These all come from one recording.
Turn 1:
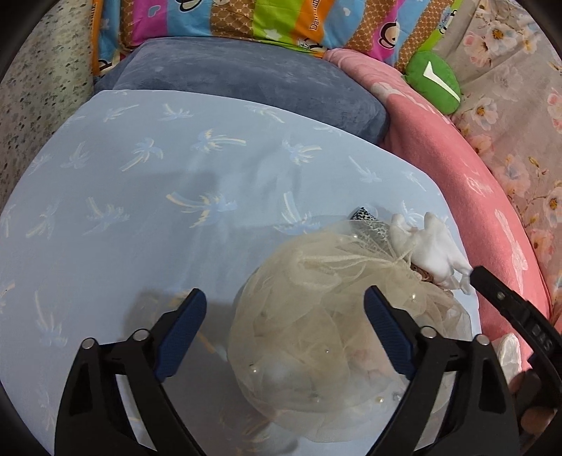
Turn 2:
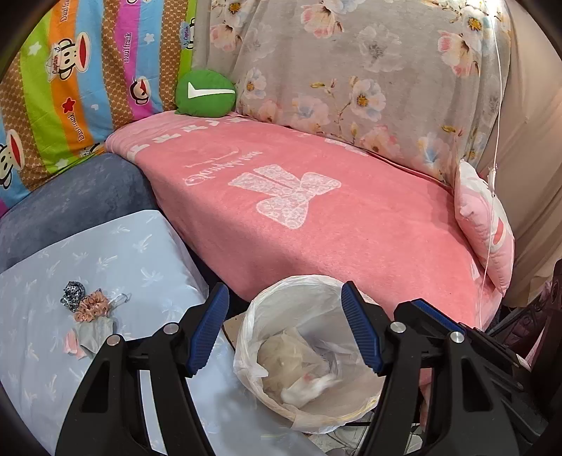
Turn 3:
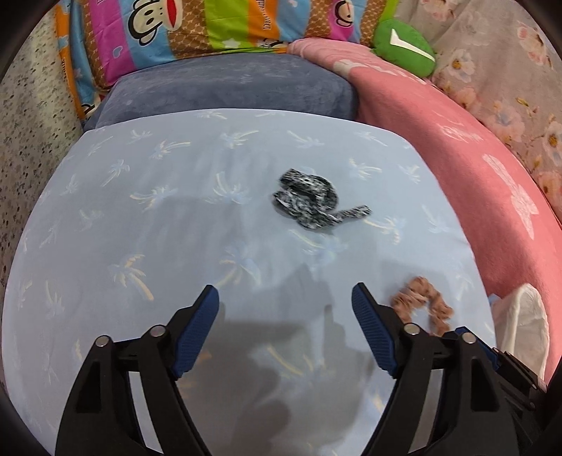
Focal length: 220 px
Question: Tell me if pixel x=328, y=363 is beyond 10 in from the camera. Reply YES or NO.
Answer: NO.

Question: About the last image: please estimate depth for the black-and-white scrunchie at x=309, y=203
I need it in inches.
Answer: 7.7

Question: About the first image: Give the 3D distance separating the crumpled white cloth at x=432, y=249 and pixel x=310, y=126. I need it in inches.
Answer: 8.7

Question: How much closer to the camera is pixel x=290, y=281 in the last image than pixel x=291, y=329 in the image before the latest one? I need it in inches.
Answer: 10.4

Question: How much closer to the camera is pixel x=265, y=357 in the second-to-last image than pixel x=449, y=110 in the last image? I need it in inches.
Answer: 3.8

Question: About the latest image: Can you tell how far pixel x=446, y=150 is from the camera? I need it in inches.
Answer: 13.0

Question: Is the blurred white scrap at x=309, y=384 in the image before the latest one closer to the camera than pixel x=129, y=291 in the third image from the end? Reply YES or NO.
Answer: NO.

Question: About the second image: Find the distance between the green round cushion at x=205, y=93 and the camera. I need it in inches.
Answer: 37.0

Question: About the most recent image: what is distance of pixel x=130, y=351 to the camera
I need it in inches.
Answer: 2.4

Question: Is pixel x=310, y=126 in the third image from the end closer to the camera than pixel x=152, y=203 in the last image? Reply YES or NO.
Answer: NO.

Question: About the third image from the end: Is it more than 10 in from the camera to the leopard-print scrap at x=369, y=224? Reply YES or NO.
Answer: NO.

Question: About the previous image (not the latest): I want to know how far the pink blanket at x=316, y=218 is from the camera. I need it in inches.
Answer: 18.1

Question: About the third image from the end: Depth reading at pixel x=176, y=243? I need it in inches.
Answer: 5.5

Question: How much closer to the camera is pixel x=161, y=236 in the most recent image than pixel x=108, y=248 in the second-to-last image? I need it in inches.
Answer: 6.7

